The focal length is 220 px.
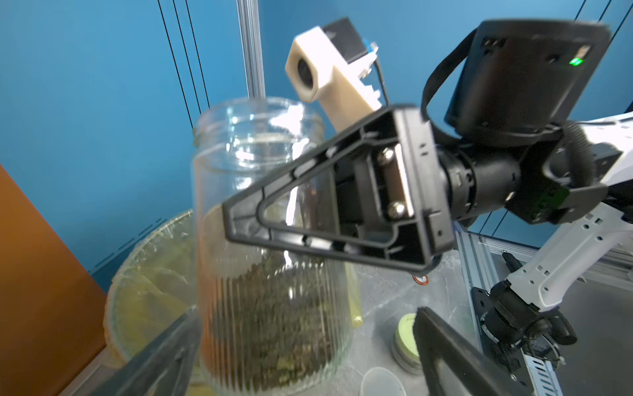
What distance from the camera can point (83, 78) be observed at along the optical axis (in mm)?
358

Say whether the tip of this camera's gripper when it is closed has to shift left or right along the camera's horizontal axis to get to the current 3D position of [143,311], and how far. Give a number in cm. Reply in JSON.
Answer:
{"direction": "left", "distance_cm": 20.6}

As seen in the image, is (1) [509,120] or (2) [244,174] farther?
(1) [509,120]

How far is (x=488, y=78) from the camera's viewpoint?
0.431 feet

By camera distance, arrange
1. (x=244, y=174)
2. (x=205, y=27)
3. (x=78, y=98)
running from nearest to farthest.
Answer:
(x=244, y=174), (x=78, y=98), (x=205, y=27)

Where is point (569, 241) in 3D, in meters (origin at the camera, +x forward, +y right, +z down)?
(0.336, 0.396, 0.066)

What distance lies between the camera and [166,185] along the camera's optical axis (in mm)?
538

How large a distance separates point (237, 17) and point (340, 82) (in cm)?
66.7

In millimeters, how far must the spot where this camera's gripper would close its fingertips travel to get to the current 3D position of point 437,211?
71

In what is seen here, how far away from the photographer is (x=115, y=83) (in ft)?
1.311

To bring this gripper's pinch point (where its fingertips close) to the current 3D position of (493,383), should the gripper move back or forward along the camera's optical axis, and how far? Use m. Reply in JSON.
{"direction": "back", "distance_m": 0.038}

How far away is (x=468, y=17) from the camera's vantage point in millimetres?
491

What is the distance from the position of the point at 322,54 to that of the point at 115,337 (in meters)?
0.301

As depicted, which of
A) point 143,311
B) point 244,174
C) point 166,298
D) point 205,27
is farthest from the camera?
point 205,27

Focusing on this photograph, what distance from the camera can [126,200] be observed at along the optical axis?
0.460m

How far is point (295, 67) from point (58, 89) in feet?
1.360

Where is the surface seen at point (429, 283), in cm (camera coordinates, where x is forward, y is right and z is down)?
(59.5, 32.1, 22.4)

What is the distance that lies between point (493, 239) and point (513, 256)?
0.078 meters

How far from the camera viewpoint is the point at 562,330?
424mm

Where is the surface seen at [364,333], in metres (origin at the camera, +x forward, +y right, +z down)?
(0.492, 0.122, 0.290)

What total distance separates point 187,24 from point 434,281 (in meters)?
0.852

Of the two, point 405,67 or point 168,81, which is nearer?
point 168,81

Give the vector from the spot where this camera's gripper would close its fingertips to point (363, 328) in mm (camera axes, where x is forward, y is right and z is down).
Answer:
(405, 120, 234)

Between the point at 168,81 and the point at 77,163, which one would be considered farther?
the point at 168,81

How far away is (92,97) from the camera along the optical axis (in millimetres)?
373

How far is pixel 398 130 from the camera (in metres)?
0.090

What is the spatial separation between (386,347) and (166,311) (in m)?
0.426
